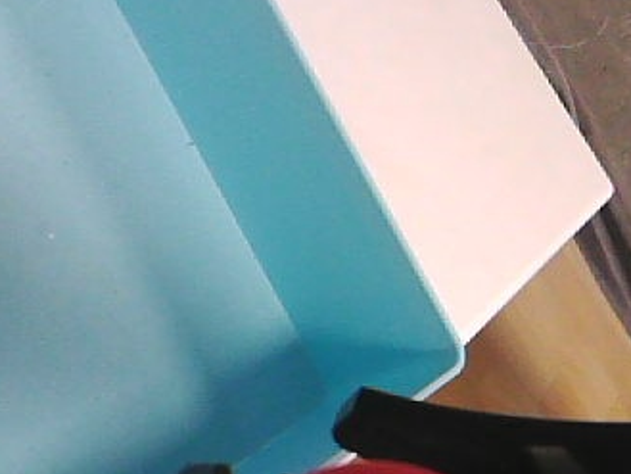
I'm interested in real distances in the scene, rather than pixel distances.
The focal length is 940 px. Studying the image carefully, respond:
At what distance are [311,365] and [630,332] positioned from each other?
15.04 inches

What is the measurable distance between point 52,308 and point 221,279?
9.6cm

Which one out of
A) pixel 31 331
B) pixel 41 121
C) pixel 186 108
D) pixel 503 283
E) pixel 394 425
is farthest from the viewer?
pixel 503 283

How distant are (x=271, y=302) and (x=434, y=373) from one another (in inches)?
4.69

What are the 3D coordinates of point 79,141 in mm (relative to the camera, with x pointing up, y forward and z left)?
(49, 495, 120)

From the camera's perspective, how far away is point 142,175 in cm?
51.1

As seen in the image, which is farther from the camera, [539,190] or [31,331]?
[539,190]

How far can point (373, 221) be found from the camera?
484mm

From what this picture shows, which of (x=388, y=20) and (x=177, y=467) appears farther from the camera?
(x=388, y=20)

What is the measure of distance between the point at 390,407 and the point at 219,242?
35.2 centimetres

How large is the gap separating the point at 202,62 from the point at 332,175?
101mm

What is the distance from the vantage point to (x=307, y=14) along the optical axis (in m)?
0.64

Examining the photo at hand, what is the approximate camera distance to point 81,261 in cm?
47.3

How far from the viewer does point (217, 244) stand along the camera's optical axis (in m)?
0.53

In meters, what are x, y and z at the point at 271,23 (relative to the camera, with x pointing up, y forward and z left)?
(0.109, 0.488, 0.022)

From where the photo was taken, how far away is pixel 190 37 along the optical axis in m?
0.53

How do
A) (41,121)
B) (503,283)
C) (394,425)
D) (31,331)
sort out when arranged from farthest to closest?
(503,283)
(41,121)
(31,331)
(394,425)

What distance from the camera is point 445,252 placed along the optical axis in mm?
625

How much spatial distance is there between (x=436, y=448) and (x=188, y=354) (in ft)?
1.10

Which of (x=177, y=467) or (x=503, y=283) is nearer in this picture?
(x=177, y=467)

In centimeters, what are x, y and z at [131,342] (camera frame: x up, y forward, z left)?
(-5.2, 47.4, 9.0)

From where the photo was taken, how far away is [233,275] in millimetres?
524

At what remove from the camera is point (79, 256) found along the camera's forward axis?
0.47 meters
